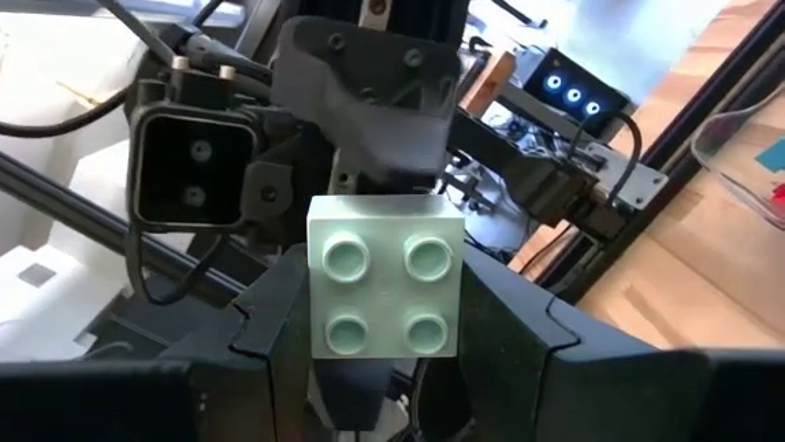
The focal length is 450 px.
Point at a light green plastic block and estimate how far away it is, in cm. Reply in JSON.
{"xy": [384, 238], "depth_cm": 8.9}
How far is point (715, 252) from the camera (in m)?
0.453
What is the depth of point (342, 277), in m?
0.088
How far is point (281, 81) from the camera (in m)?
0.138
